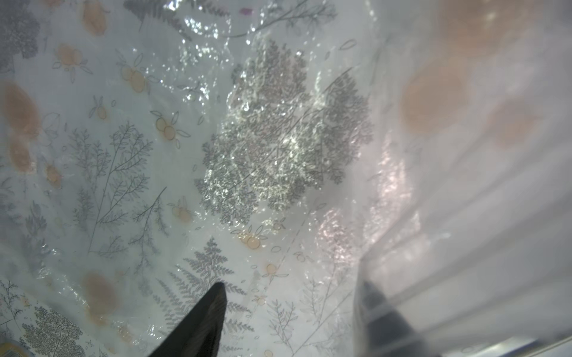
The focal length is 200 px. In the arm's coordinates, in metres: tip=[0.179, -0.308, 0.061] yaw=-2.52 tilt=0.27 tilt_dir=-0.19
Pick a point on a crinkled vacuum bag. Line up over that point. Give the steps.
Crinkled vacuum bag: pixel (273, 146)
Spot straight below the gripper: (301, 234)
Gap right in the image ~ -0.019 m
Gap up in the image ~ 0.058 m
Image right, in the arm's axes = (cos(yaw), sin(yaw)) = (cos(-2.52), sin(-2.52)) = (-0.813, -0.582)
Image up, in the arm's axes = (-sin(yaw), cos(yaw)) = (0.582, -0.813)
Move = gap right * image right + gap up * image up = -0.019 * (-0.813, -0.582) + 0.058 * (0.582, -0.813) = (0.049, -0.036) m
Goal = tip + move = (0.179, -0.308) + (0.049, -0.036) = (0.228, -0.344) m
Length of the move = sqrt(0.049**2 + (-0.036)**2) = 0.061 m
Lined up to begin with (within 0.02 m)? 0.061 >= 0.02, so no
